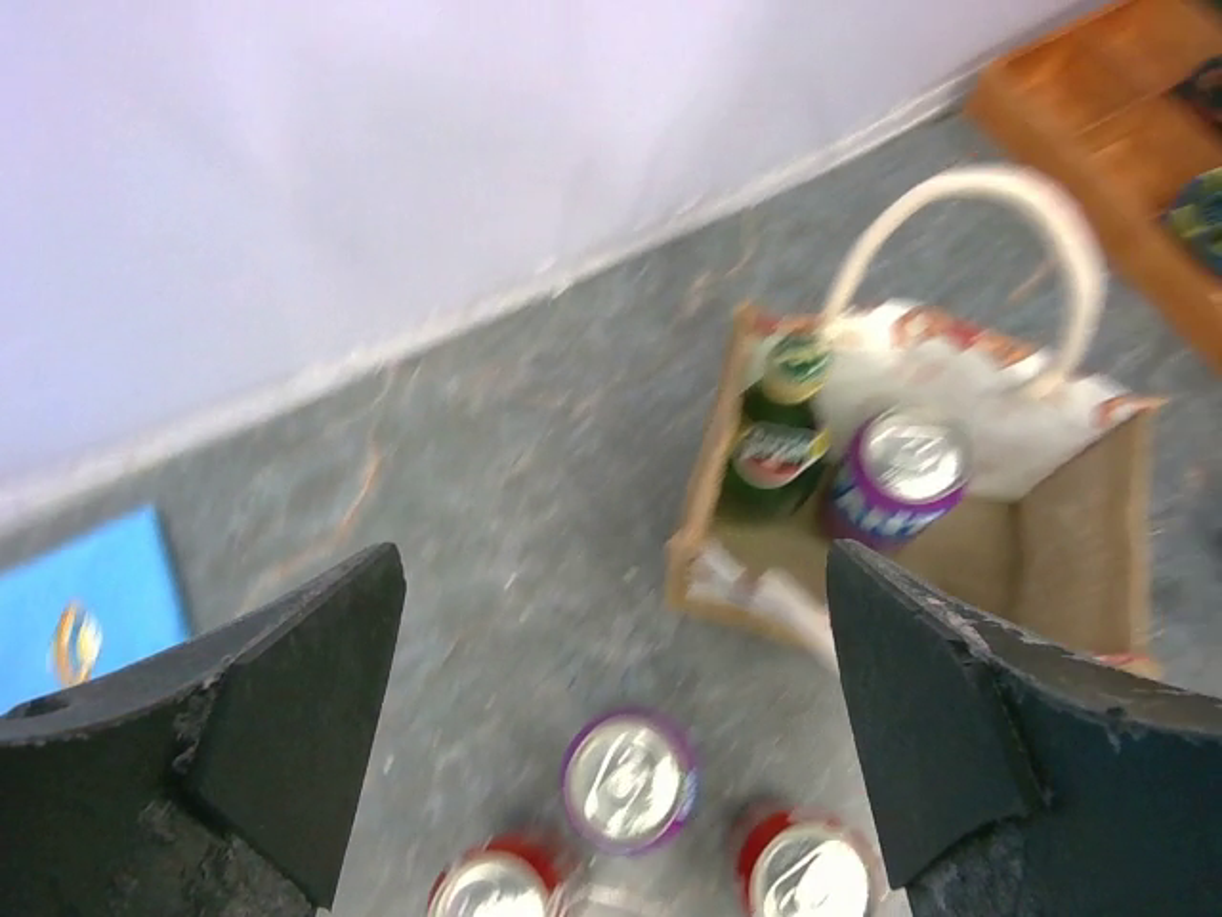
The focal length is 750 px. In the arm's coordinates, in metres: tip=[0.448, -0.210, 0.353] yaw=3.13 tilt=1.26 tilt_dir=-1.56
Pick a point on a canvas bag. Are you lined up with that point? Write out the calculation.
Canvas bag: at (1041, 545)
Going straight down, the gripper lands at: (657, 692)
Gap right in the image ≈ 0.217 m
Gap up in the image ≈ 0.069 m
Image right, in the arm's axes = (cos(yaw), sin(yaw)) = (cos(3.13), sin(3.13)) = (-1.000, 0.012)
Image up, in the arm's axes = (-sin(yaw), cos(yaw)) = (-0.012, -1.000)
Move = gap right × image right + gap up × image up = 0.217 × (-1.000, 0.012) + 0.069 × (-0.012, -1.000) = (-0.218, -0.066) m
Goal = tip + move = (0.448, -0.210) + (-0.218, -0.066) = (0.230, -0.276) m
Distance to move = √((-0.218)² + (-0.066)²) = 0.228 m
Lined up (within 0.02 m)? 0.228 ≥ 0.02, so no
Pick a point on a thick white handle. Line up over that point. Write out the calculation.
Thick white handle: at (1024, 190)
Going straight down, the gripper lands at: (657, 692)
Gap right in the image ≈ 0.153 m
Gap up in the image ≈ 0.164 m
Image right, in the arm's axes = (cos(yaw), sin(yaw)) = (cos(3.13), sin(3.13)) = (-1.000, 0.012)
Image up, in the arm's axes = (-sin(yaw), cos(yaw)) = (-0.012, -1.000)
Move = gap right × image right + gap up × image up = 0.153 × (-1.000, 0.012) + 0.164 × (-0.012, -1.000) = (-0.155, -0.162) m
Goal = tip + move = (0.448, -0.210) + (-0.155, -0.162) = (0.293, -0.372) m
Distance to move = √((-0.155)² + (-0.162)²) = 0.224 m
Already lined up (within 0.02 m)? 0.224 ≥ 0.02, so no
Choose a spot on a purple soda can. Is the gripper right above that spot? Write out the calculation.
Purple soda can: at (631, 765)
Going straight down, the gripper lands at: (657, 692)
Gap right in the image ≈ -0.011 m
Gap up in the image ≈ -0.041 m
Image right, in the arm's axes = (cos(yaw), sin(yaw)) = (cos(3.13), sin(3.13)) = (-1.000, 0.012)
Image up, in the arm's axes = (-sin(yaw), cos(yaw)) = (-0.012, -1.000)
Move = gap right × image right + gap up × image up = -0.011 × (-1.000, 0.012) + (-0.041) × (-0.012, -1.000) = (0.011, 0.041) m
Goal = tip + move = (0.448, -0.210) + (0.011, 0.041) = (0.459, -0.169) m
Distance to move = √(0.011² + 0.041²) = 0.042 m
Lined up (within 0.02 m)? 0.042 ≥ 0.02, so no
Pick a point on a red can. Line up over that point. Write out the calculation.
Red can: at (804, 868)
Going straight down, the gripper lands at: (657, 692)
Gap right in the image ≈ 0.066 m
Gap up in the image ≈ -0.085 m
Image right, in the arm's axes = (cos(yaw), sin(yaw)) = (cos(3.13), sin(3.13)) = (-1.000, 0.012)
Image up, in the arm's axes = (-sin(yaw), cos(yaw)) = (-0.012, -1.000)
Move = gap right × image right + gap up × image up = 0.066 × (-1.000, 0.012) + (-0.085) × (-0.012, -1.000) = (-0.065, 0.086) m
Goal = tip + move = (0.448, -0.210) + (-0.065, 0.086) = (0.383, -0.124) m
Distance to move = √((-0.065)² + 0.086²) = 0.108 m
Already lined up (within 0.02 m)? 0.108 ≥ 0.02, so no
